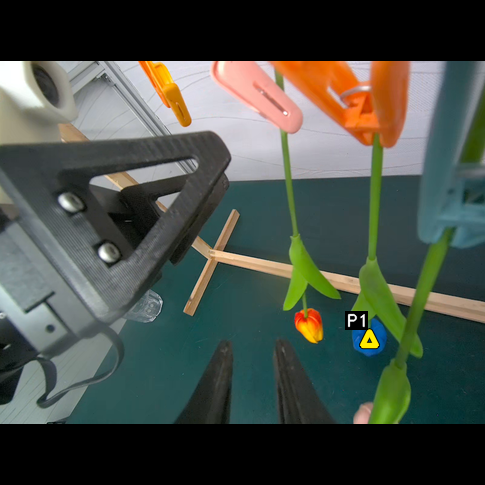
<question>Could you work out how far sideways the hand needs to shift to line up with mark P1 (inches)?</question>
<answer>Roughly 7 inches right for mark P1.</answer>
